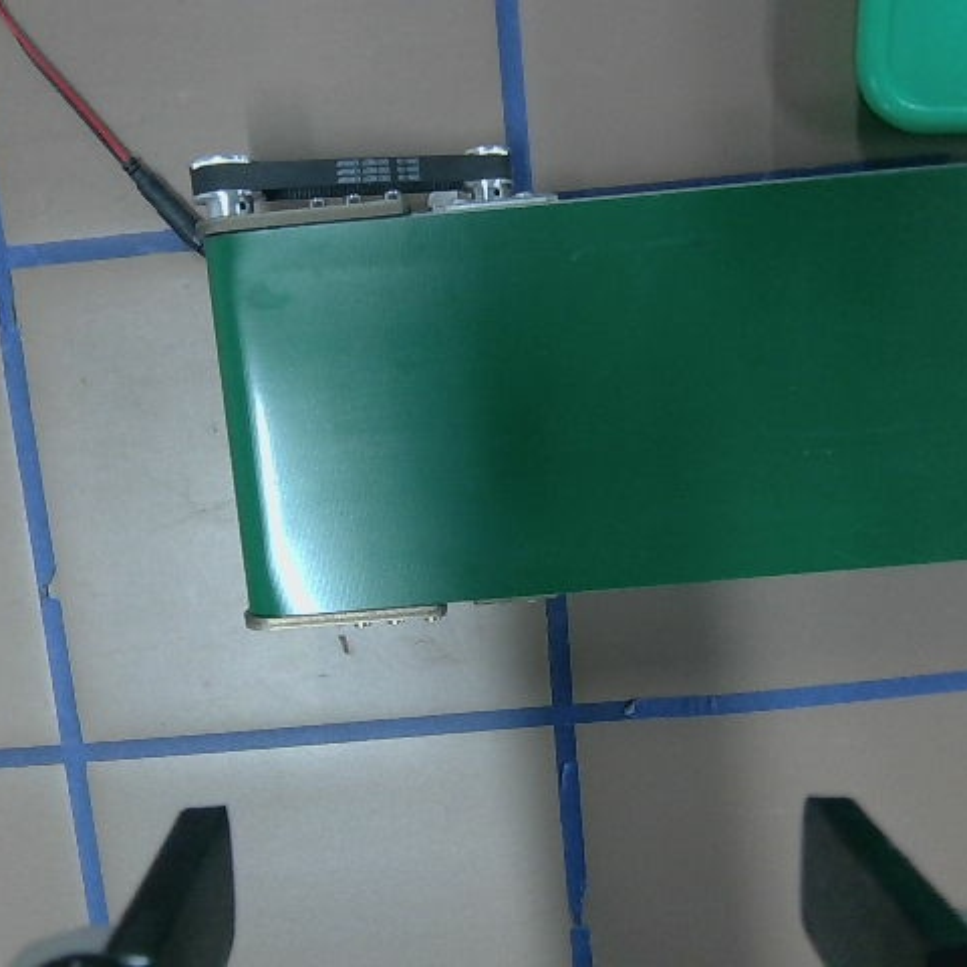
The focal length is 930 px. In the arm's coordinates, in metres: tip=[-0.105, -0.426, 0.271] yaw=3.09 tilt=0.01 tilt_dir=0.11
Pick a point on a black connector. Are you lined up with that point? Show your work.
Black connector: at (170, 202)
Going straight down, the gripper lands at: (479, 573)
Gap right in the image ≈ -0.131 m
Gap up in the image ≈ 0.156 m
Image right, in the arm's axes = (cos(yaw), sin(yaw)) = (cos(3.09), sin(3.09)) = (-0.999, 0.052)
Image up, in the arm's axes = (-sin(yaw), cos(yaw)) = (-0.052, -0.999)
Move = gap right · image right + gap up · image up = -0.131 · (-0.999, 0.052) + 0.156 · (-0.052, -0.999) = (0.123, -0.163) m
Target = tip + move = (-0.105, -0.426) + (0.123, -0.163) = (0.018, -0.589) m
Length of the move = √(0.123² + (-0.163)²) = 0.204 m
Lined up (within 0.02 m)? 0.204 ≥ 0.02, so no
